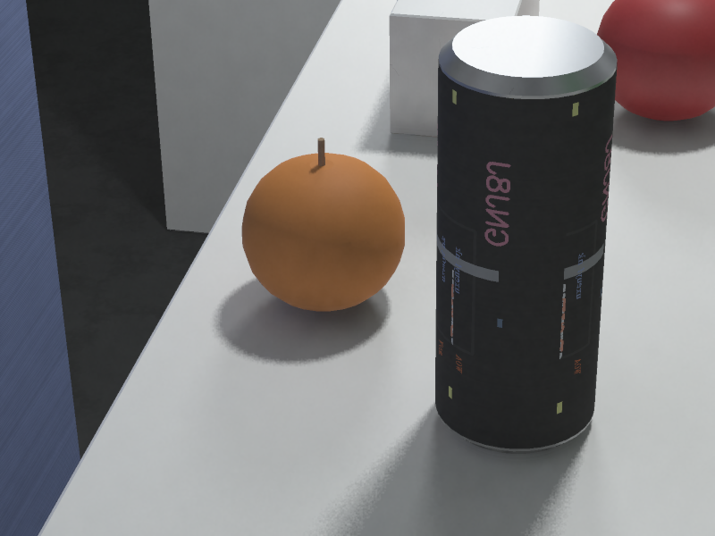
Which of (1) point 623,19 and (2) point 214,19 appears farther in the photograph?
(2) point 214,19

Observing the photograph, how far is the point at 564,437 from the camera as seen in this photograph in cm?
57.3

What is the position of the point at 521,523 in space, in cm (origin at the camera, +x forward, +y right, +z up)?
(54.6, 5.0, -7.9)

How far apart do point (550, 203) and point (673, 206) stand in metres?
0.204

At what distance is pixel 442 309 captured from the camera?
0.563 metres

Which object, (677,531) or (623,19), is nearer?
(677,531)

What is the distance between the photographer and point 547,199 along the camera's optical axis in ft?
1.719

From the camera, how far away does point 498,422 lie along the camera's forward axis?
566 mm

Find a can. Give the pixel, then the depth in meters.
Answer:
[521, 229], 0.529 meters

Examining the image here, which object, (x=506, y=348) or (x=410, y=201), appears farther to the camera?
(x=410, y=201)

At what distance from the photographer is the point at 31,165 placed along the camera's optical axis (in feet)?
3.479

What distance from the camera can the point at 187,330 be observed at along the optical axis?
2.108ft

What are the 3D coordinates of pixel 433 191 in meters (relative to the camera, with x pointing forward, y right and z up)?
(0.730, 0.031, 0.031)

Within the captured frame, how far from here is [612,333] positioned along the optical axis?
25.07 inches

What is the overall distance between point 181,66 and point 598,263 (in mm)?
1576

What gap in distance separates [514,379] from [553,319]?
0.080 feet

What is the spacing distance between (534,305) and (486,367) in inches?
1.12

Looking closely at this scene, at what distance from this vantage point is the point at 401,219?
0.639m
